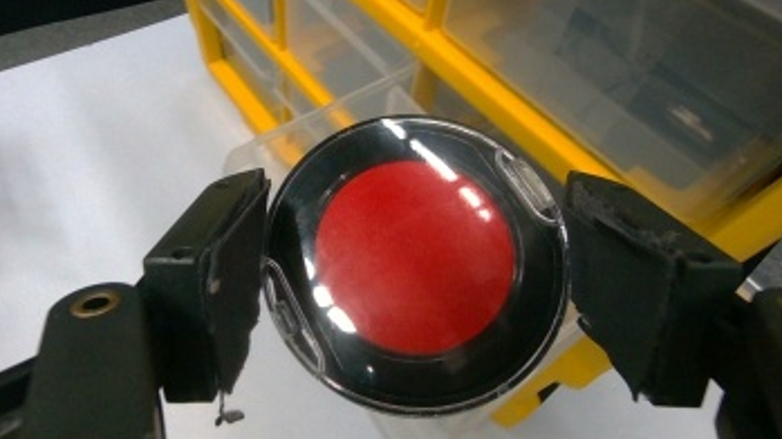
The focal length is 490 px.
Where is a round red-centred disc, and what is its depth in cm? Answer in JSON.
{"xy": [413, 236], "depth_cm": 8.2}
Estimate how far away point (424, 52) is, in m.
0.198
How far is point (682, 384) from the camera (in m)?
0.070
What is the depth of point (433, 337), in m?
0.076
